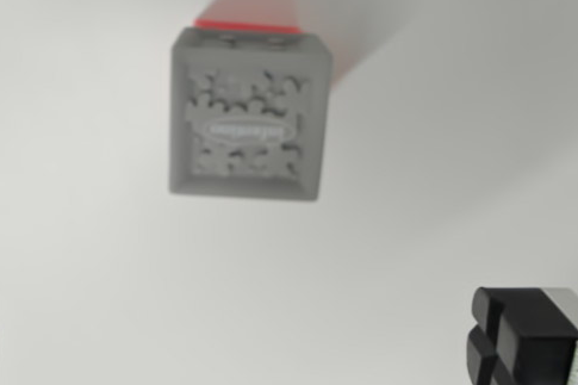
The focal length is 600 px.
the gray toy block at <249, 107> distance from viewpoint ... 209 millimetres
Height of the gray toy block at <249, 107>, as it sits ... 106 millimetres
